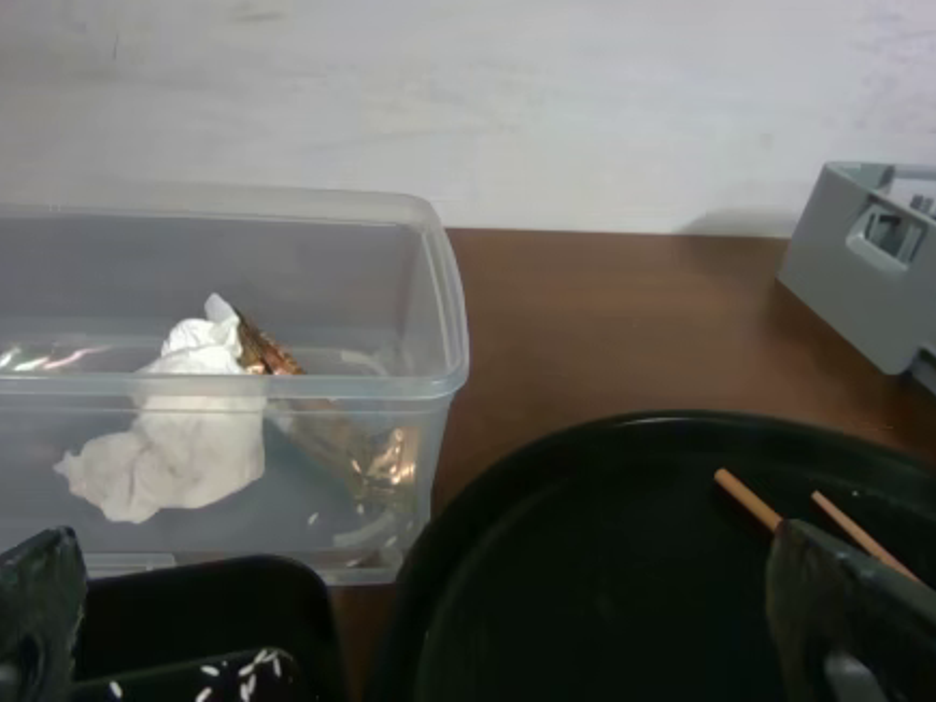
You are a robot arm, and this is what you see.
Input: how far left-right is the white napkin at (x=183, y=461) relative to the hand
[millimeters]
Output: It's 90mm left.
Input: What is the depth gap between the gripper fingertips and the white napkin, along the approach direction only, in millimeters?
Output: 134mm along the approach axis.
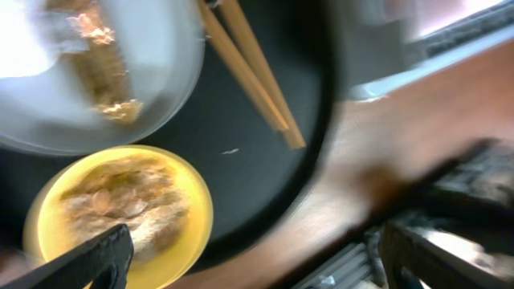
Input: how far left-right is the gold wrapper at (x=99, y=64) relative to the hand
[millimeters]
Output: It's 126mm left.
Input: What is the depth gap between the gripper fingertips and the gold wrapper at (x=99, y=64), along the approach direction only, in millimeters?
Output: 142mm along the approach axis.
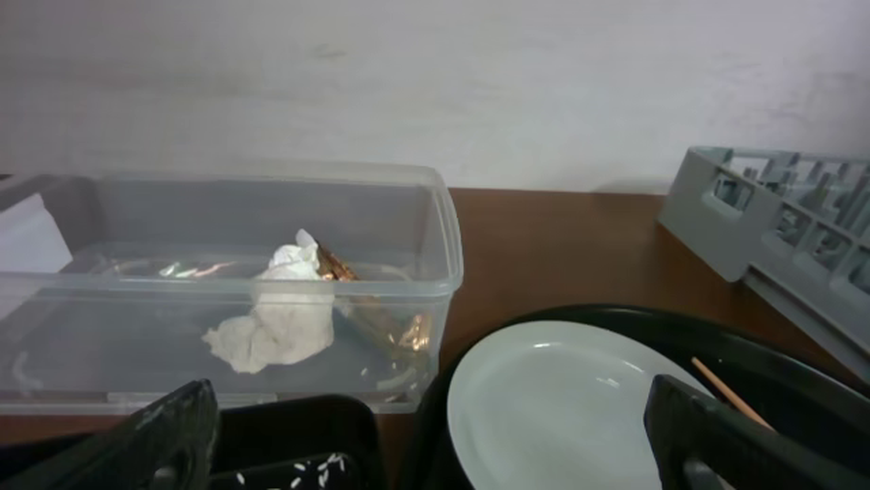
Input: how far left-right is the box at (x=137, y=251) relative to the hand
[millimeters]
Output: It's 280mm left.
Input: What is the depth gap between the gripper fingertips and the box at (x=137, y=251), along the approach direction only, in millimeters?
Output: 295mm along the approach axis.
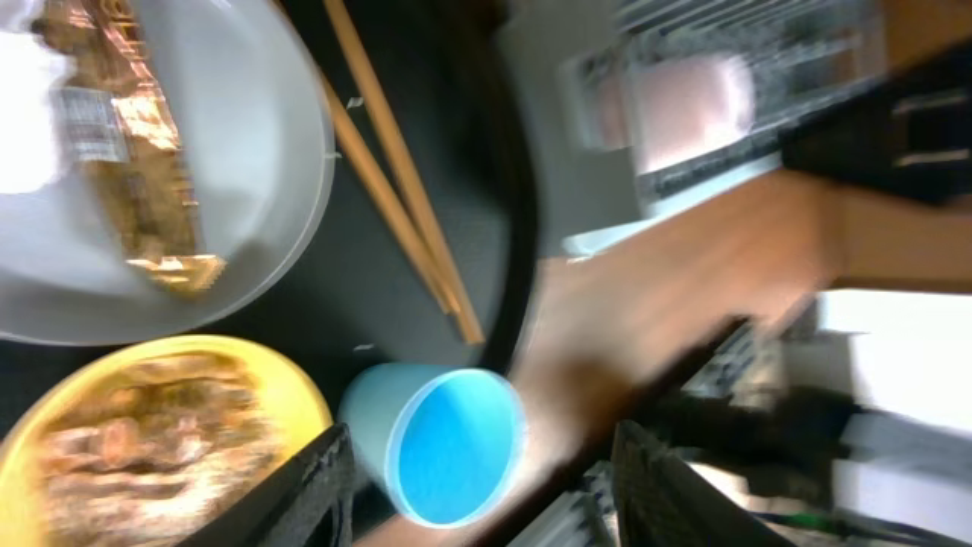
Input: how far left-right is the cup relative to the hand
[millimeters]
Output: It's 35mm left.
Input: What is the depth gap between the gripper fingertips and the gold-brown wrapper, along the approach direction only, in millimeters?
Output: 146mm along the approach axis.
